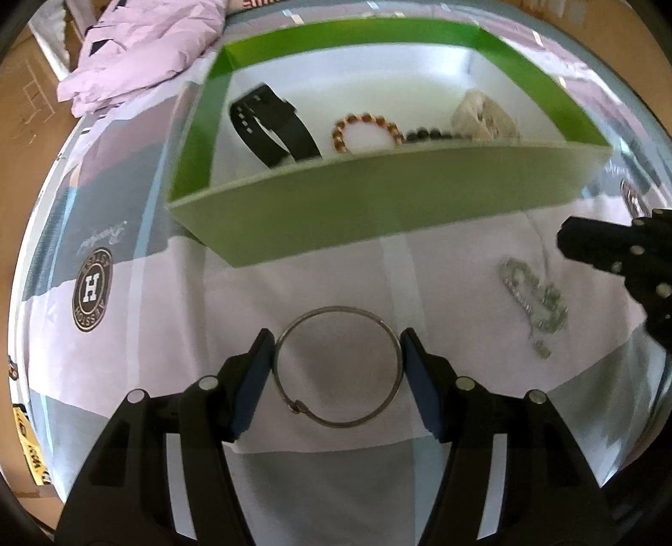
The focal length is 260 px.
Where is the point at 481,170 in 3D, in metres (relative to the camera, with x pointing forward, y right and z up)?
(0.105, 0.070, 0.049)

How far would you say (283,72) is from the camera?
0.666 feet

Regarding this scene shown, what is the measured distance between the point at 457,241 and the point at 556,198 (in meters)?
0.10

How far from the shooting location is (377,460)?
0.11 metres

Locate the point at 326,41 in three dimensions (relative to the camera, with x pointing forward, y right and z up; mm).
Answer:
(178, -9, 222)

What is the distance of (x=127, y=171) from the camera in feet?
0.70

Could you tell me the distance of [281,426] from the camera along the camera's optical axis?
12.3 cm

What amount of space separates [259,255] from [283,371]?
0.07 meters

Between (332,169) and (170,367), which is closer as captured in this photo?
(332,169)

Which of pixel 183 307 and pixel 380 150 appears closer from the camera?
pixel 380 150

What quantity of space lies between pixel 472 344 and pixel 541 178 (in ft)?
0.35

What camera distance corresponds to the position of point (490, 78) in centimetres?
18.7

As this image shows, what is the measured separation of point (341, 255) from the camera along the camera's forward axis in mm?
153

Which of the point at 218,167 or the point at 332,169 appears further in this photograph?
the point at 218,167

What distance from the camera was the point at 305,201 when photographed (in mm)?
109

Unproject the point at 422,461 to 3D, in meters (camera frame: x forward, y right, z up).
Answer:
(0.109, 0.046, -0.102)

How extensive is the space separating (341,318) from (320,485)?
98 mm

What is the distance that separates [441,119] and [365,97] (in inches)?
2.90

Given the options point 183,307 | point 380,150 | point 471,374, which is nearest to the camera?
point 380,150

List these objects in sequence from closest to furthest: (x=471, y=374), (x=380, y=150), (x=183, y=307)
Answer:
1. (x=380, y=150)
2. (x=471, y=374)
3. (x=183, y=307)

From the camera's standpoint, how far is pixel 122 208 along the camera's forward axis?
192mm

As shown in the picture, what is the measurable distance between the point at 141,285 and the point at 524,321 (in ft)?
0.87

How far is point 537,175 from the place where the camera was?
11.1 cm
